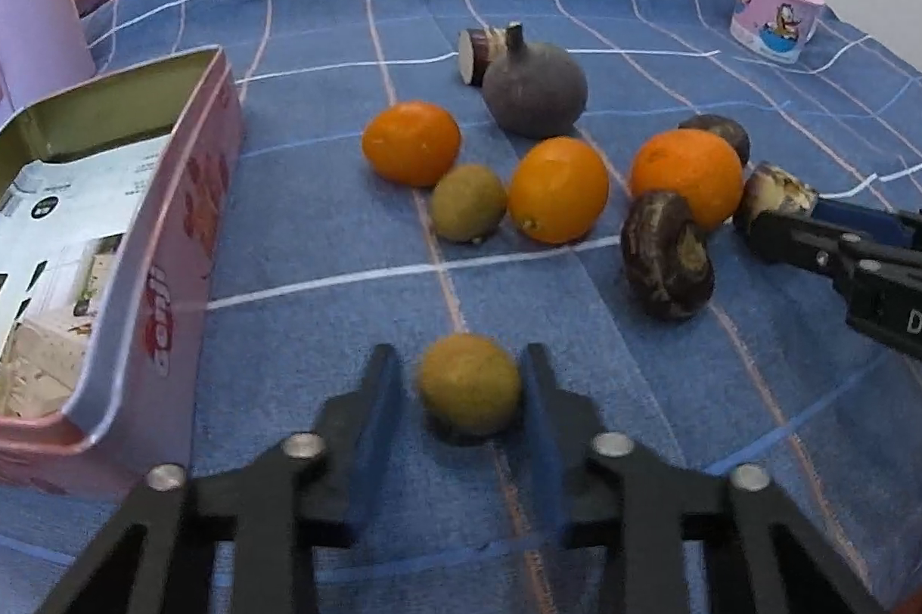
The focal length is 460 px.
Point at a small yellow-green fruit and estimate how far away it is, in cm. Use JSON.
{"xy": [470, 384], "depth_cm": 10.1}
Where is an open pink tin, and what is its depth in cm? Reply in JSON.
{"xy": [154, 254], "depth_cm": 10.7}
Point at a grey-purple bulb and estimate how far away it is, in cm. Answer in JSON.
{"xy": [534, 88], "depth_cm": 19.2}
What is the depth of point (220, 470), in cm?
10.0
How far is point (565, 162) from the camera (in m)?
0.151
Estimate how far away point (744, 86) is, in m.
0.284
